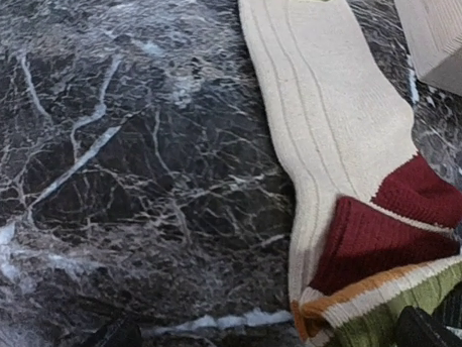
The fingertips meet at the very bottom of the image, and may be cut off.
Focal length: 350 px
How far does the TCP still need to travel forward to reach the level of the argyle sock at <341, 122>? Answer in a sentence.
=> Along the tool axis, the argyle sock at <341, 122> sits beyond the tool tip by 8.5 cm.
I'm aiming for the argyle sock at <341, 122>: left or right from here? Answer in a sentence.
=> To reach the argyle sock at <341, 122>, the hand has to go right.
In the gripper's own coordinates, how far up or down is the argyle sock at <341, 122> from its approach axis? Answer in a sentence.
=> The up/down move of the end effector in its own frame that lines it up with the argyle sock at <341, 122> is 3.6 cm up.
